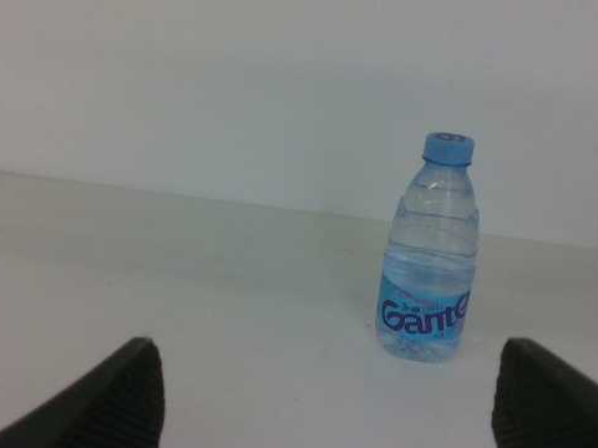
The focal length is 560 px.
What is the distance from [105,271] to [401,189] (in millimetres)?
330

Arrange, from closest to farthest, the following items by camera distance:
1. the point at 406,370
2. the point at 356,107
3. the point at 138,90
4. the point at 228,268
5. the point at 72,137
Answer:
the point at 406,370 → the point at 228,268 → the point at 356,107 → the point at 138,90 → the point at 72,137

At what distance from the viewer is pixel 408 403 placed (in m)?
0.377

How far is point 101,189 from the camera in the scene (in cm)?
69.0

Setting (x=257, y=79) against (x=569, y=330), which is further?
(x=257, y=79)

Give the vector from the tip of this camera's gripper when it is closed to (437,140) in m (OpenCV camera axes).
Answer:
(0.080, -0.084, 0.236)

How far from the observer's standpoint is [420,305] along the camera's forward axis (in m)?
0.391

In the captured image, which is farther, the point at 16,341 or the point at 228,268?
the point at 228,268

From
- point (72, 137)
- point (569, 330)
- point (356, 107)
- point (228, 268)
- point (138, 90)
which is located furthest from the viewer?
point (72, 137)

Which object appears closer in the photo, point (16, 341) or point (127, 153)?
point (16, 341)

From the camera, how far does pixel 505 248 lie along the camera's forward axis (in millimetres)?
616

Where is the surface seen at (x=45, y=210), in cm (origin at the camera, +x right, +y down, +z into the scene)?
(-27.7, -1.4, 62.2)

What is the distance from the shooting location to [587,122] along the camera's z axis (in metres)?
0.573

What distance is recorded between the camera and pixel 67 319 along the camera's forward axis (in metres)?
0.442

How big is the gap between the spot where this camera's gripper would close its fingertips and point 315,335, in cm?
32.9

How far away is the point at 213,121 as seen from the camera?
2.138 feet

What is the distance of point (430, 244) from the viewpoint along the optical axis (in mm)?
376

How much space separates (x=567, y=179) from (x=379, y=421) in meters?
0.378

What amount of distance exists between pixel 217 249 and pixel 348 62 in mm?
238

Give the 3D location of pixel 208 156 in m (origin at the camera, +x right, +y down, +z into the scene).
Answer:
(-0.107, -0.081, 0.671)

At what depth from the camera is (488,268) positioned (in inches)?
22.42

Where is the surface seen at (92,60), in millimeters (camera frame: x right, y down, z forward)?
(-236, -188, 650)

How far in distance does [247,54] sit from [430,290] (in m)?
0.353

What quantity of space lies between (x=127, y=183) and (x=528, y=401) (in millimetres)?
664

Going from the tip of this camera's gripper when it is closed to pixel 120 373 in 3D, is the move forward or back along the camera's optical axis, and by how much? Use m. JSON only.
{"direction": "back", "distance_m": 0.022}

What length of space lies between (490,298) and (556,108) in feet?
0.697

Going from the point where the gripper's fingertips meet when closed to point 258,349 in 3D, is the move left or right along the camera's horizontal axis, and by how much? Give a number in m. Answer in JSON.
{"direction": "left", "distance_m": 0.038}
